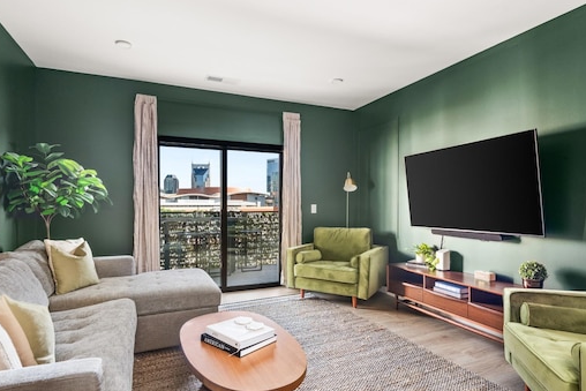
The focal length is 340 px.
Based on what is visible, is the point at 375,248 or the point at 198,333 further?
the point at 375,248

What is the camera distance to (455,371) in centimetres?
235

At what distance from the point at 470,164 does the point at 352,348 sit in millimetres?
1901

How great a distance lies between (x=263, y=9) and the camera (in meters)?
2.58

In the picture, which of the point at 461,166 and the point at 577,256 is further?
the point at 461,166

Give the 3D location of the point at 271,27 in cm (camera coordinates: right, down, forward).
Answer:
(-17, -137, 284)

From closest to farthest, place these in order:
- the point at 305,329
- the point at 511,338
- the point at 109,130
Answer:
1. the point at 511,338
2. the point at 305,329
3. the point at 109,130

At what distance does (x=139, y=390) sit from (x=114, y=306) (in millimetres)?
574

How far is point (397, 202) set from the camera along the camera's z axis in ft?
14.3

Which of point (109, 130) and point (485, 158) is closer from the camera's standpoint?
point (485, 158)

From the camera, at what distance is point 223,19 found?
8.94ft

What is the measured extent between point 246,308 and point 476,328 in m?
2.31

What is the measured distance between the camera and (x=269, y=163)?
4.86 meters

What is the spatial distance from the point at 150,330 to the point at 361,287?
215 cm

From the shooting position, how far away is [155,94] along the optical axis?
165 inches

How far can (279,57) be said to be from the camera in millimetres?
3409

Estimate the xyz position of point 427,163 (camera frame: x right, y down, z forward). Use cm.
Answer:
(139, -33, 354)

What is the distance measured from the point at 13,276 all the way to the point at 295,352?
1.79 metres

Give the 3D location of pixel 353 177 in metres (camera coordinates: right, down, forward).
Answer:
(0.93, -0.28, 5.28)

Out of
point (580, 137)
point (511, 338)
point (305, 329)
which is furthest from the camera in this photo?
point (305, 329)

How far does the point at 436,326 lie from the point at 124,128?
400 centimetres

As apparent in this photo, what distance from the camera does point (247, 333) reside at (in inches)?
76.7

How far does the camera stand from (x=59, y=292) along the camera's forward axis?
2.68 meters
